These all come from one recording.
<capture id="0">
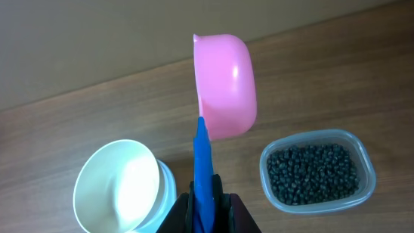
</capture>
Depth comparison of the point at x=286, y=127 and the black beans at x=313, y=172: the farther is the point at x=286, y=127.
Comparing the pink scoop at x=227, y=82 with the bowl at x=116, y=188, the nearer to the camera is the pink scoop.
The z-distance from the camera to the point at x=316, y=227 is 0.40 m.
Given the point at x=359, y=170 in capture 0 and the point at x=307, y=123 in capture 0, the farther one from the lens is the point at x=307, y=123 in capture 0.
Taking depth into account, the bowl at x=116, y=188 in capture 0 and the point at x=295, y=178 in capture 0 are 0.34 m apart.
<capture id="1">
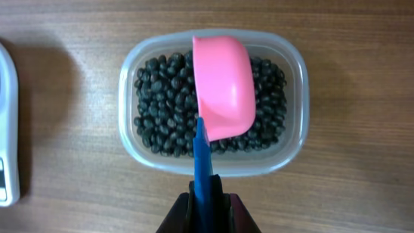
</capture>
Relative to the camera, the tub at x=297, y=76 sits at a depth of 0.19 m.
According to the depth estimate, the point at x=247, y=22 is 0.27 m from the camera.
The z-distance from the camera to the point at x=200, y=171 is 0.09 m.
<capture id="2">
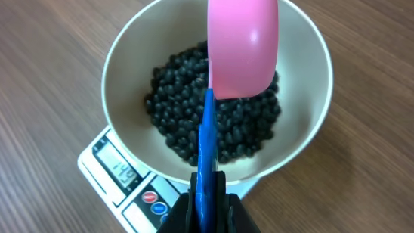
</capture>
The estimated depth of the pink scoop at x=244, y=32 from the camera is 0.12 m.
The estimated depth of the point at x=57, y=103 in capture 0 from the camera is 0.71 m.
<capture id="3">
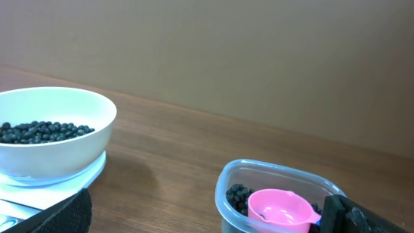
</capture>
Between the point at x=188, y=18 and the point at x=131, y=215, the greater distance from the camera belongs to the point at x=188, y=18.
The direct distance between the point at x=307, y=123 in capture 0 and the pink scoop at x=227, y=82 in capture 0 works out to 0.39 m.
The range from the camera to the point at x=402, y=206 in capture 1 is 0.24 m.
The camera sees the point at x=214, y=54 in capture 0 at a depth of 0.14 m.
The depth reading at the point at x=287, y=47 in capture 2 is 0.21 m.
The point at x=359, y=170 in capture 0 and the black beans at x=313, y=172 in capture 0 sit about 0.07 m from each other.
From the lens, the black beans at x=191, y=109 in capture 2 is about 0.21 m away.
